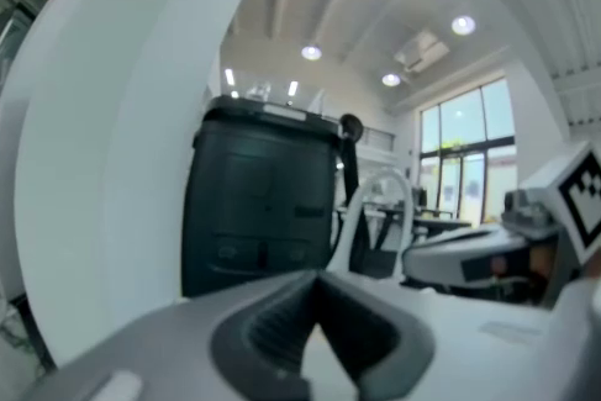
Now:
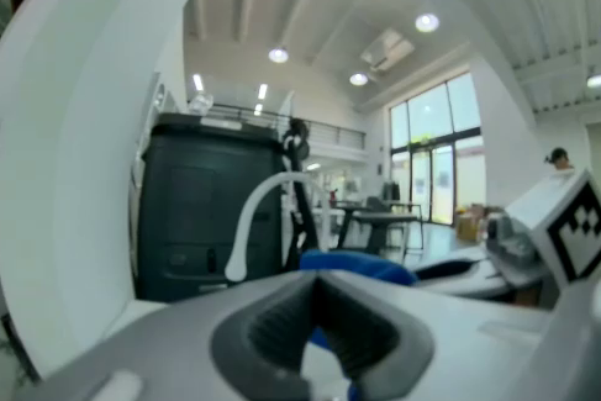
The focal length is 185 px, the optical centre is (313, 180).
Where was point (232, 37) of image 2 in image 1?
[265, 33]
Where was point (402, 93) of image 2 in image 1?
[435, 96]
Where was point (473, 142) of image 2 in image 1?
[506, 151]
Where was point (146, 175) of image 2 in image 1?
[195, 162]
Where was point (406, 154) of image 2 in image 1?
[436, 160]
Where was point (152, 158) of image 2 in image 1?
[203, 143]
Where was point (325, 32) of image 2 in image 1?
[358, 31]
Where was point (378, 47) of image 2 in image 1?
[412, 48]
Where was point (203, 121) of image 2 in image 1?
[265, 108]
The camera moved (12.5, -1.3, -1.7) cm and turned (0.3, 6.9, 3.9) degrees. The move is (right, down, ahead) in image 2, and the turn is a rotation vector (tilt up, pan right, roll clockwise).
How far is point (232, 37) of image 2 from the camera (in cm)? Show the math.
Same point in image 1: (265, 33)
Lens distortion: too large to triangulate
Estimated depth ≈ 471.6 cm
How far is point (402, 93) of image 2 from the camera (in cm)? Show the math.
Same point in image 1: (435, 96)
Lens distortion: too large to triangulate
Estimated depth ≈ 548.8 cm
